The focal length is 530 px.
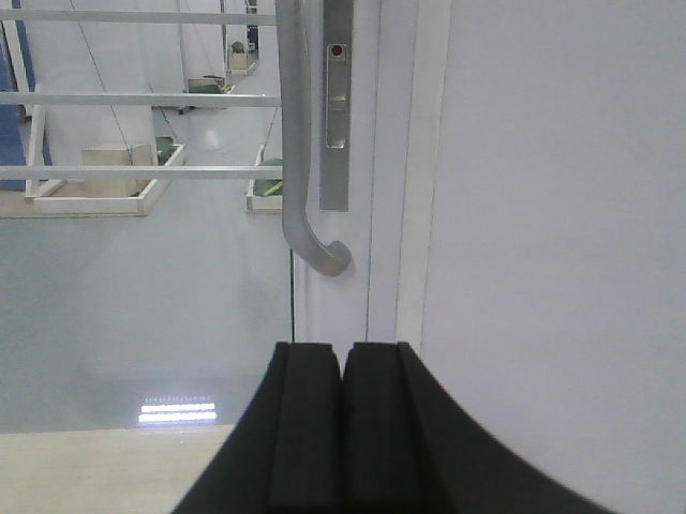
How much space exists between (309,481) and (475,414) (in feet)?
2.050

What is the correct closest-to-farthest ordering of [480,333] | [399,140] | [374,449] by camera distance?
[374,449]
[399,140]
[480,333]

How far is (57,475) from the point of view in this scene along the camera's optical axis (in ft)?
4.036

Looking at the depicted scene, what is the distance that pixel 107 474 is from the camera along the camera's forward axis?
1.228 m

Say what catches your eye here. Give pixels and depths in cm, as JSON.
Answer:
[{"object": "grey lock plate", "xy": [334, 107], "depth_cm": 47.1}]

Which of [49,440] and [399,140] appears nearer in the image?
[399,140]

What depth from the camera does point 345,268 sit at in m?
0.527

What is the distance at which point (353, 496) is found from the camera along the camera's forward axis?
74 millimetres

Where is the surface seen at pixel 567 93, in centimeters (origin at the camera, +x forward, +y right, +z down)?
(49.4, 21.0, -13.5)

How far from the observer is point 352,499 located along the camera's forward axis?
0.240 ft

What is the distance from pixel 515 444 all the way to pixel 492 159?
38.0 centimetres

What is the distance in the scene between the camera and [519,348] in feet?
1.993

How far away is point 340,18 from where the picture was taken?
17.64 inches

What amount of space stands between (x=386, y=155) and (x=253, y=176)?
0.170 meters

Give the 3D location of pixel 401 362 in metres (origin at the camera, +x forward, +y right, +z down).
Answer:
(0.106, 0.012, 0.025)

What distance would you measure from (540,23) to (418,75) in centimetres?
11.7

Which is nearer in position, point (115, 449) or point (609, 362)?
point (609, 362)

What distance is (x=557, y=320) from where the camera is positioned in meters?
0.596
